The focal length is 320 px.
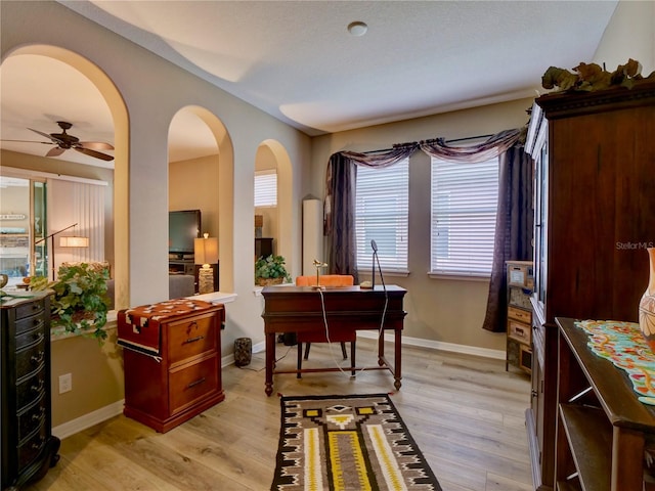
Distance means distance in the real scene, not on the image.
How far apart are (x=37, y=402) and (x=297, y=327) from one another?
62.6 inches

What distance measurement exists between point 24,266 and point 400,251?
6316 mm

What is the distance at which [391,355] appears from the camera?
3.47m

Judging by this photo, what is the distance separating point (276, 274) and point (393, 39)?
262 cm

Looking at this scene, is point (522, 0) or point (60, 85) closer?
point (522, 0)

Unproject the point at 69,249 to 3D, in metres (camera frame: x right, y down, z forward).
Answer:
(-4.86, 0.07, 5.92)

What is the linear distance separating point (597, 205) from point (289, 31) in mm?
2174

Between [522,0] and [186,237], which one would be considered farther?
[186,237]

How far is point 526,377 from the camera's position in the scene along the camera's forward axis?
2928 mm

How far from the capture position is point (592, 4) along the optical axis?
200 centimetres

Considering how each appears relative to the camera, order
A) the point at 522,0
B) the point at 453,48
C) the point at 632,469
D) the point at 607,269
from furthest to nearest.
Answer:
the point at 453,48 > the point at 522,0 > the point at 607,269 > the point at 632,469

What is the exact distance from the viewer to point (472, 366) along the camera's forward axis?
3197mm

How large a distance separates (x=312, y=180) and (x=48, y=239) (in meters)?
5.01

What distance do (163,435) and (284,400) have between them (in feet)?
2.79

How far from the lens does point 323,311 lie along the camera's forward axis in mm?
2574

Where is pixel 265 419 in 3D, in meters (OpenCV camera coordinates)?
(-0.44, 1.24, 2.23)

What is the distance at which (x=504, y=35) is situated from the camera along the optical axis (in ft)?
7.59

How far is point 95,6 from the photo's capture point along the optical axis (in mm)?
2014

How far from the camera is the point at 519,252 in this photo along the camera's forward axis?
3.23m

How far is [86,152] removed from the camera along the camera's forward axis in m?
4.04

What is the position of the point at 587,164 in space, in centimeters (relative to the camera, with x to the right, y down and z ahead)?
(107, -33, 129)

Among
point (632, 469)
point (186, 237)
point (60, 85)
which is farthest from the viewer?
point (186, 237)

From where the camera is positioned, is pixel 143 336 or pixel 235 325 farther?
pixel 235 325
